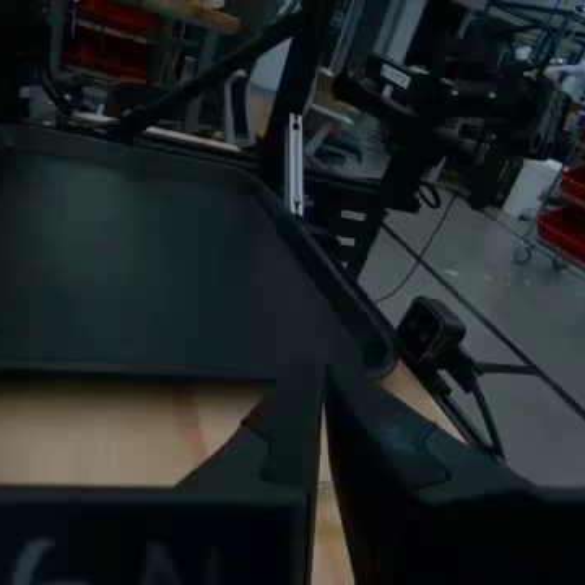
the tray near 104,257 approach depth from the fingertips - 335 millimetres
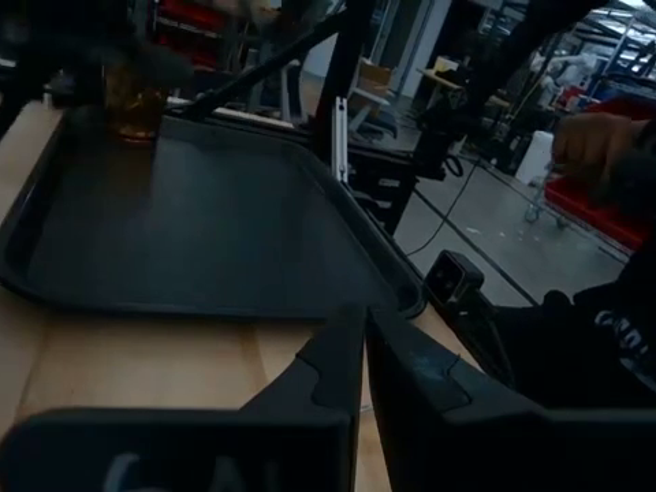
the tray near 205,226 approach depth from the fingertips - 333 millimetres
